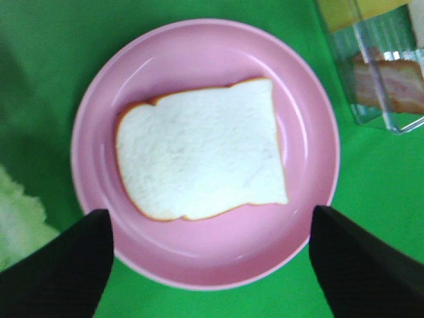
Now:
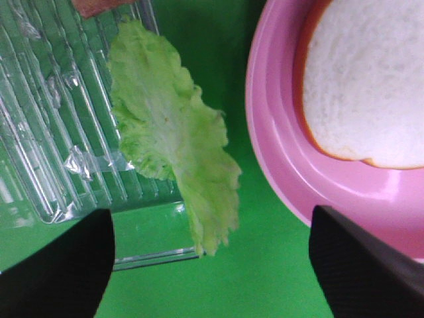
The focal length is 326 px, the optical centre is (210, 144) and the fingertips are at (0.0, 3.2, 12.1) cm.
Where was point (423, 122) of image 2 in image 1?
[208, 182]
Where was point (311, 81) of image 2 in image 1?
[126, 170]
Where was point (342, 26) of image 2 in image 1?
[136, 131]
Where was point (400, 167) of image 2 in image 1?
[207, 217]
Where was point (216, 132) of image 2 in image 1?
[36, 212]
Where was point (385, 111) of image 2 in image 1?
[182, 180]
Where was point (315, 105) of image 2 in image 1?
[133, 185]
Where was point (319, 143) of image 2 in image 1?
[146, 212]
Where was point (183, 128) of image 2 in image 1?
[15, 217]
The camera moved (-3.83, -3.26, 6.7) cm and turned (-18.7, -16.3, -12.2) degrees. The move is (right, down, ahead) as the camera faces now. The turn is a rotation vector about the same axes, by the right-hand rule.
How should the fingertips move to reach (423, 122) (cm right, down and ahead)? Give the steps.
In image 1: (208, 182)
Lens distortion: small
Without the rotation = (208, 182) rotated by (18.7, 16.3, 12.2) degrees = (307, 83)
Parallax in x = 307 − 423 = -116 px
Pixels from centre = 307 − 210 = 97 px
Depth = (focal length × move right − pixels from centre × move ahead) / parallax = (326 × (-3.83) − 97 × 6.7) / (-116) = (-1248.58 − 649.9) / (-116) = -1898.48 / (-116) = 16.4 cm
Right of the camera ≈ 10.5 cm
Down from the camera ≈ -1.1 cm
From the fingertips = (right, down, depth) − fingertips = (10.5, -1.1, 16.4) − (0.0, 3.2, 12.1) = (10.5, -4.3, 4.3) cm
Between the fingers? no
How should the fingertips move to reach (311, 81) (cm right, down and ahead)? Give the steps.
In image 1: (126, 170)
Lens distortion: small
Without the rotation = (126, 170) rotated by (18.7, 16.3, 12.2) degrees = (227, 54)
Parallax in x = 227 − 311 = -84 px
Pixels from centre = 227 − 210 = 17 px
Depth = (focal length × move right − pixels from centre × move ahead) / parallax = (326 × (-3.83) − 17 × 6.7) / (-84) = (-1248.58 − 113.9) / (-84) = -1362.48 / (-84) = 16.2 cm
Right of the camera = (x − centre x) × depth / focal length = (311 − 210) × 16.2 / 326 = 5.0 cm
Down from the camera = (y − centre y) × depth / focal length = (81 − 144) × 16.2 / 326 = -3.1 cm
From the fingertips = (right, down, depth) − fingertips = (5.0, -3.1, 16.2) − (0.0, 3.2, 12.1) = (5.0, -6.3, 4.1) cm
Between the fingers? no
